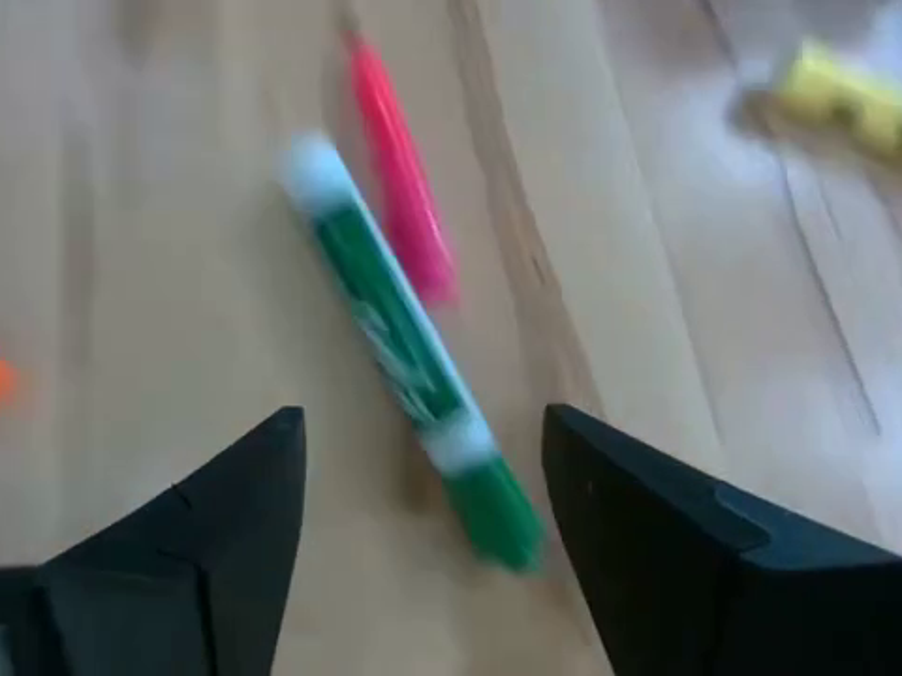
<question>Euclidean distance, fingertips → the white-tipped green marker? No need to be exact.</question>
<answer>Distance from the claw tips to the white-tipped green marker is estimated at 45 mm.</answer>
